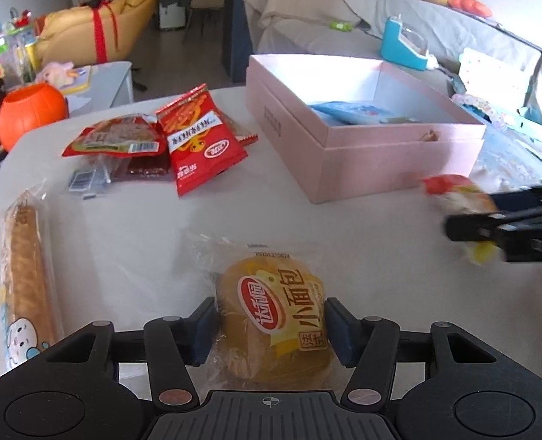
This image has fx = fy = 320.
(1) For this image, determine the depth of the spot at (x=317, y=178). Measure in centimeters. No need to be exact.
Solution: 24 centimeters
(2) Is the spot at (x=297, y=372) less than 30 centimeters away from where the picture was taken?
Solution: yes
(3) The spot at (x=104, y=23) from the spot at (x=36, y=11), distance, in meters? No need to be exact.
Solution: 2.53 meters
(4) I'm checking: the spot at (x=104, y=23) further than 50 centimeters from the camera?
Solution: yes
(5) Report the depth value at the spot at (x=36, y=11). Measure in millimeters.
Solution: 2332 millimeters
